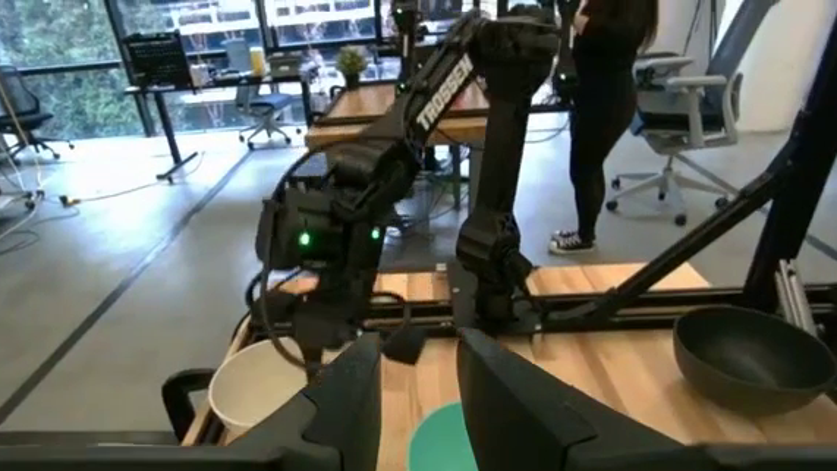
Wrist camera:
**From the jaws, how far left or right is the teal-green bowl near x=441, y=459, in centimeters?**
5.8 to the right

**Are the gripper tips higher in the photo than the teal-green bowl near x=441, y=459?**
yes

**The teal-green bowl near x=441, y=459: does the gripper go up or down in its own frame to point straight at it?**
down

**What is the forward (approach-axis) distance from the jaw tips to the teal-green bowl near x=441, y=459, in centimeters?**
28.5

